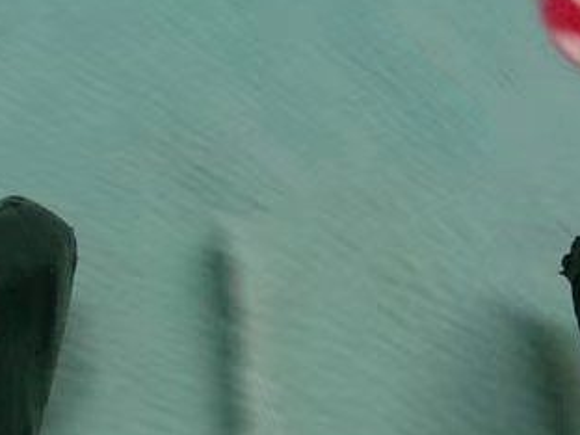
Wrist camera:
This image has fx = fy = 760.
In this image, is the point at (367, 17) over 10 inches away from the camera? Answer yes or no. No
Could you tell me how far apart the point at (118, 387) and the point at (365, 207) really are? Approximately 2.0 inches
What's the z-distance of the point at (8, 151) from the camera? Approximately 4.6 inches
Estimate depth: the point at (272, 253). Approximately 4.7 inches
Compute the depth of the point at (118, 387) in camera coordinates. Approximately 4.0 inches
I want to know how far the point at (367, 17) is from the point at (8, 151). Approximately 3.1 inches
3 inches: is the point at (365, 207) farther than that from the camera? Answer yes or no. Yes
